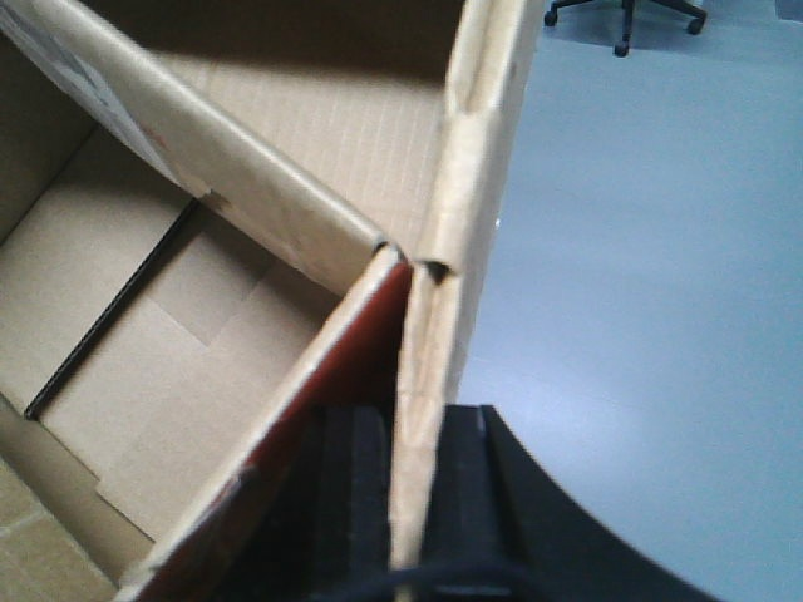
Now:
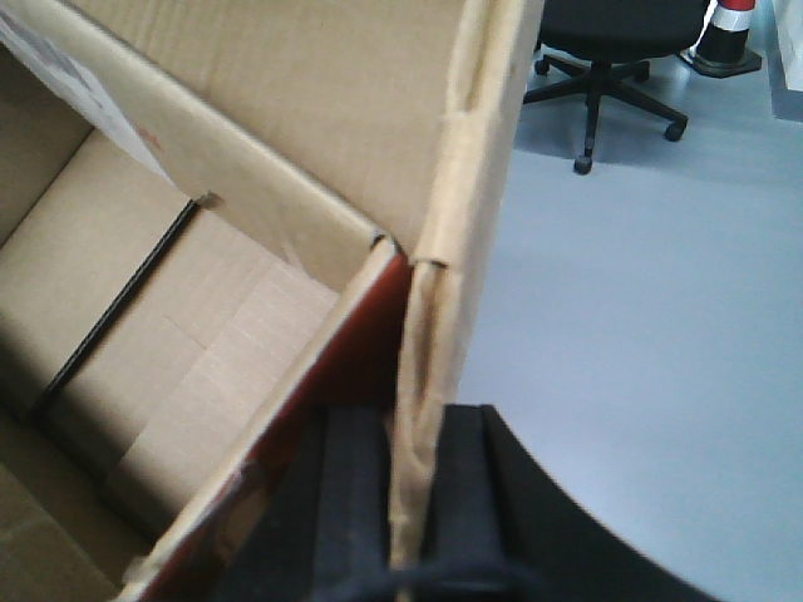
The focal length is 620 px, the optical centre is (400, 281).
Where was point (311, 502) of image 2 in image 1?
on the gripper
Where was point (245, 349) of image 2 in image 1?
[247, 347]
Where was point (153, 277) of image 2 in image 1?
[157, 276]
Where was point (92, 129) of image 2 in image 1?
[96, 126]
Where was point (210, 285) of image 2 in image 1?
[213, 284]
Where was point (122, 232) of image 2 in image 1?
[126, 231]
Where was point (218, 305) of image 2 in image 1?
[221, 304]
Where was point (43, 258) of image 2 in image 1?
[47, 257]
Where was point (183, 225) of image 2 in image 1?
[187, 224]
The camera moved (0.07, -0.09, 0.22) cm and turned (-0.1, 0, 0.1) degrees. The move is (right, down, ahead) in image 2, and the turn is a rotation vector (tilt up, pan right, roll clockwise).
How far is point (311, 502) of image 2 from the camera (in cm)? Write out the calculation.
Match in image 1: it moves with the camera, so can't triangulate
Depth: about 8.5 cm
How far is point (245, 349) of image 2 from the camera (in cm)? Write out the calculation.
Match in image 1: (247, 347)
Lens distortion: small
With the camera's turn undone = (247, 347) rotated by (0.1, 0, -0.1) degrees = (247, 346)
Disparity in y = 346 - 349 = -3 px, too small to triangulate
Depth: about 28.8 cm
